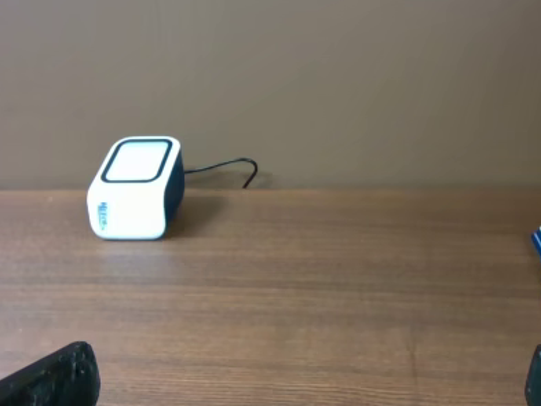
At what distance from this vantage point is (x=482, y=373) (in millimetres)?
313

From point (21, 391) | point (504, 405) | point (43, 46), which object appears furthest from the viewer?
point (43, 46)

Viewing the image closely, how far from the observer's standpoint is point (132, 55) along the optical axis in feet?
1.976

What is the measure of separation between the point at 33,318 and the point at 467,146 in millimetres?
542

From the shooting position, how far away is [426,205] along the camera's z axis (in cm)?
56.0

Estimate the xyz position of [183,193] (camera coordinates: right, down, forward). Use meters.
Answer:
(-0.112, -0.013, 0.603)

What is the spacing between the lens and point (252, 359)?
13.70 inches

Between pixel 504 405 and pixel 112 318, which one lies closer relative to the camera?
pixel 504 405

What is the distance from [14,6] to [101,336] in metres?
0.457

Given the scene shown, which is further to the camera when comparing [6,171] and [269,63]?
[6,171]

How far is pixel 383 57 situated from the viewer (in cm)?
55.7

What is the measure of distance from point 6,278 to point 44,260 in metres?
0.039

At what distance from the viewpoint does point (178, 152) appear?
0.566 meters

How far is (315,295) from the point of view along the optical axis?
414mm

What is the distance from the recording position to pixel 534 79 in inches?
21.30

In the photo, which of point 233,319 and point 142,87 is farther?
point 142,87

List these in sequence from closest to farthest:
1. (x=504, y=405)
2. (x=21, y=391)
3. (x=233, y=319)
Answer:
(x=21, y=391)
(x=504, y=405)
(x=233, y=319)

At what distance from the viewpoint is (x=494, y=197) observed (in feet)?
1.856

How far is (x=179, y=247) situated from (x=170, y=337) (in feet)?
0.486

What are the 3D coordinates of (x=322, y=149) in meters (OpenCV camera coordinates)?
(0.075, -0.075, 0.621)

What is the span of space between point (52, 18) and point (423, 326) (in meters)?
0.578

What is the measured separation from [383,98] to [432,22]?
109mm

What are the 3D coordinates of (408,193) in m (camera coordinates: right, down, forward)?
(0.188, -0.013, 0.593)
